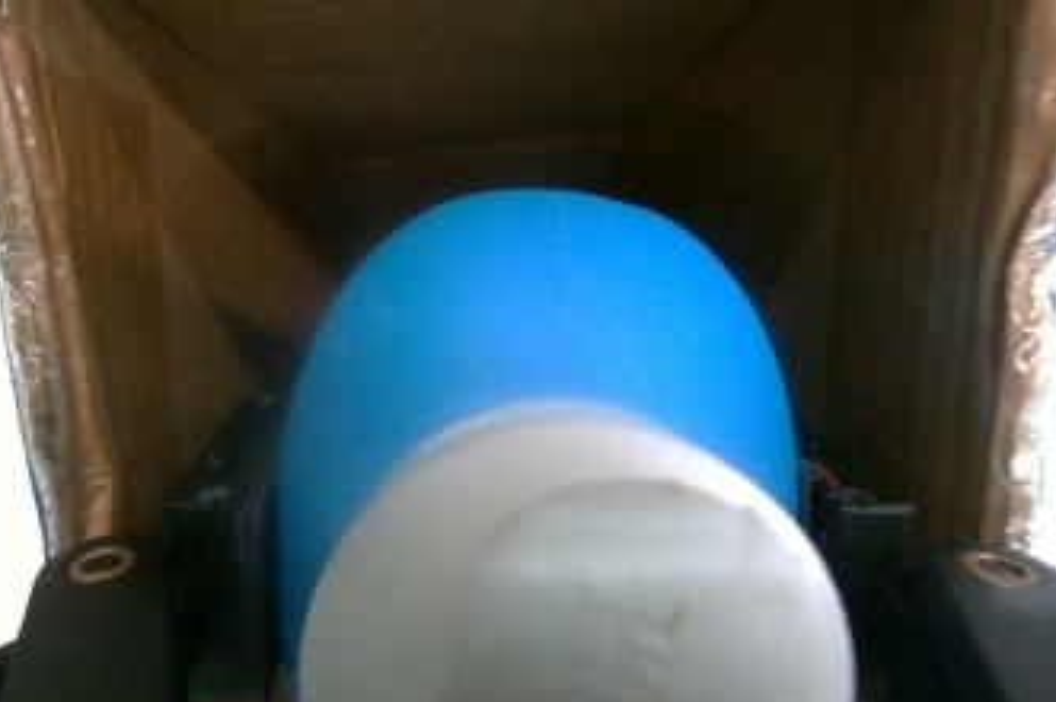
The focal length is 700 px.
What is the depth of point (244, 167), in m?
0.131
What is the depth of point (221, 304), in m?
0.100
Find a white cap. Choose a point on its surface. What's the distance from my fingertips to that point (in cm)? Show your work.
Where the fingertips would meet: pixel (490, 429), depth ≈ 11.4 cm
White cap: pixel (572, 614), depth ≈ 5.5 cm
Forward = object depth - fingertip depth = 5.5 - 11.4 = -5.9 cm
Right of the fingertips ≈ 0.2 cm
Down from the fingertips ≈ 1.1 cm
Straight-line distance = sqrt(forward^2 + right^2 + down^2) = sqrt((-5.9)^2 + 0.2^2 + 1.1^2) = 6.0 cm
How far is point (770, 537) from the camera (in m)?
0.056
